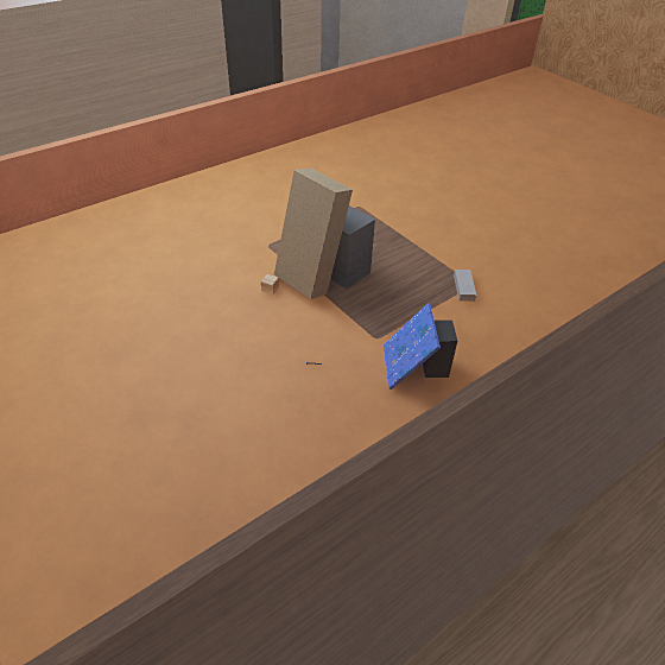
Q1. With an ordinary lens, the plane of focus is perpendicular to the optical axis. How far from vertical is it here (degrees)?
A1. 44 degrees

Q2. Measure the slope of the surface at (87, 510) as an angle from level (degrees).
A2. 0 degrees

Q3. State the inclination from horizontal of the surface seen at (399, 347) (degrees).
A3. 56 degrees

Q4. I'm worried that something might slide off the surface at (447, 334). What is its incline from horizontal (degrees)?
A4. 0 degrees

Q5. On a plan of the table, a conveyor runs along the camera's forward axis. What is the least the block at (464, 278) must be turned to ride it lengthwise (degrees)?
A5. 1 degree

